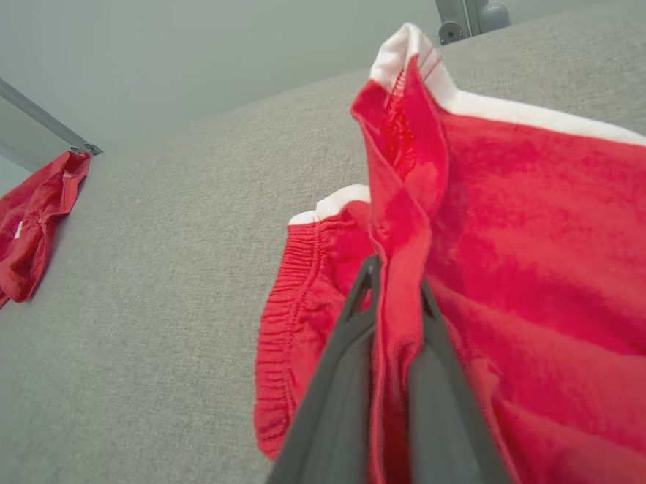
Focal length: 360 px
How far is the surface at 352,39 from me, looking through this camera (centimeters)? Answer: 59.3 cm
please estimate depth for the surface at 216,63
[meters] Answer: 0.710 m
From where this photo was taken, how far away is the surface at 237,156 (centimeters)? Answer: 33.8 cm
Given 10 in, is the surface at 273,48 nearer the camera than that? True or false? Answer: False
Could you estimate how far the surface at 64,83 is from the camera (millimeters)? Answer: 854 mm
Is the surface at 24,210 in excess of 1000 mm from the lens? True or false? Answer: False
